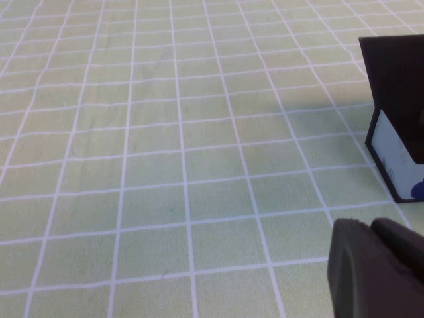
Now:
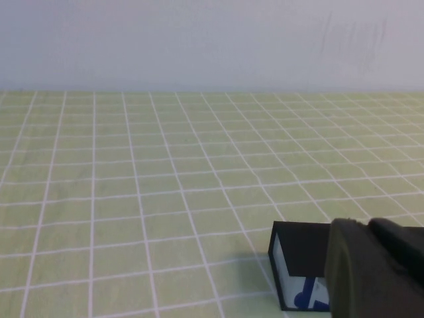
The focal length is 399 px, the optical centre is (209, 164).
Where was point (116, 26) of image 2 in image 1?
out of view
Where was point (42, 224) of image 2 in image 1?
[132, 102]
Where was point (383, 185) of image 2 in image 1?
out of view
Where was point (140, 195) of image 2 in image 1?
[223, 74]
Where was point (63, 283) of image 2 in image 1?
[157, 152]
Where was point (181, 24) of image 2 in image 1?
out of view
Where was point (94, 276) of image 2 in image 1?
[185, 147]
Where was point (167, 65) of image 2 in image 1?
out of view
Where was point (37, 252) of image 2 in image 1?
[130, 126]
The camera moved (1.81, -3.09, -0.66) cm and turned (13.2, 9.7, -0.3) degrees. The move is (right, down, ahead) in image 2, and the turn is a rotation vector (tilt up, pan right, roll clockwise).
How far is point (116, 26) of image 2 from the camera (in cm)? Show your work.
Match in image 1: out of view, so can't triangulate
Depth ≈ 67.5 cm
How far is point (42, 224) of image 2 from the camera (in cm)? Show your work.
Match in image 1: (132, 102)
Lens distortion: small
With the camera's turn undone = (132, 102) rotated by (-13.2, -9.7, 0.3) degrees = (60, 193)
Parallax in y = 193 - 224 = -31 px
Pixels from centre = 193 - 164 = 29 px
Depth = (focal length × move down - pixels from centre × move ahead) / parallax = (399 × (-3.09) - 29 × (-0.66)) / (-31) = (-1232.91 - (-19.14)) / (-31) = -1213.77 / (-31) = 39.2 cm
